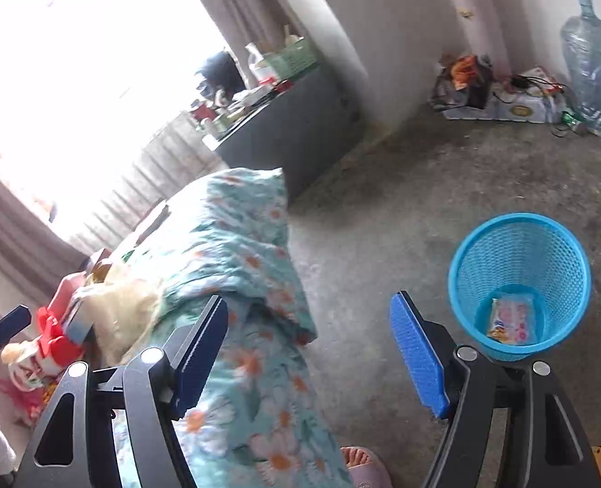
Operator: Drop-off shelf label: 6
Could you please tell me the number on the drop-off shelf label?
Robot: The drop-off shelf label is number 6.
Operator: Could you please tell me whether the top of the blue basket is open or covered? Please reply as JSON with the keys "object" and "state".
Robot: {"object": "blue basket", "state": "open"}
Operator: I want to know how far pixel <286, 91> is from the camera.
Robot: 998 millimeters
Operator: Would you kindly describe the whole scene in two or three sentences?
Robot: The view is of a room with a bare grey floor, seen past black gripper arms with blue pads. On the left, a surface covered in light blue floral fabric holds assorted items near a bright window with curtains, while a blue basket with a small packet inside sits on the right. Further back are a dark grey piece of furniture with things on top, some clutter by the wall and a large clear bottle.
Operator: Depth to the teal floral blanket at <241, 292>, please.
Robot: 304 millimeters
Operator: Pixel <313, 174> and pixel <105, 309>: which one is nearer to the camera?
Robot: pixel <105, 309>
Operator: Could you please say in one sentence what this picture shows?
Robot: A two-armed gripper with blue pads reaches into a room with a floral-covered surface on the left and a blue plastic basket on the bare floor to the right.
